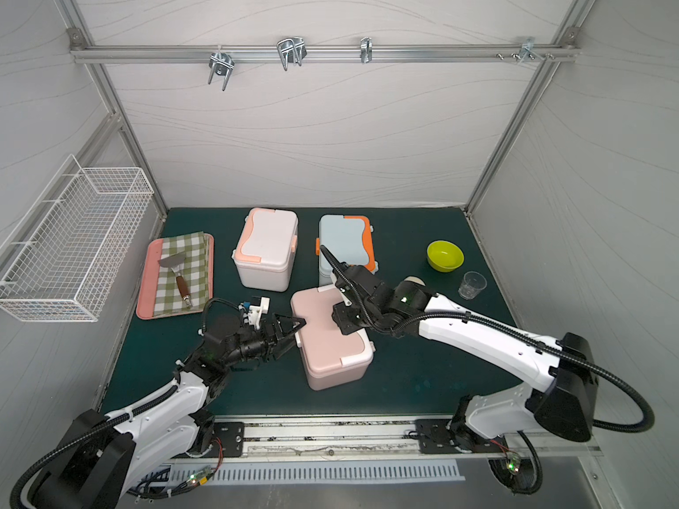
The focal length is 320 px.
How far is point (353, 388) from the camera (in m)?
0.828
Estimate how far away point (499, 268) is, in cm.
112.2
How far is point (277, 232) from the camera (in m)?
0.966
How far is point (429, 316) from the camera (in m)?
0.489
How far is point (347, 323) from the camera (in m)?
0.688
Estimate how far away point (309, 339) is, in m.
0.753
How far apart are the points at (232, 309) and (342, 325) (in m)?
0.270
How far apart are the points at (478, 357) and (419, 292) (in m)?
0.128
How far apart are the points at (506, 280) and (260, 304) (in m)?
0.842
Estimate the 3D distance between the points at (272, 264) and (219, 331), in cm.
29.9
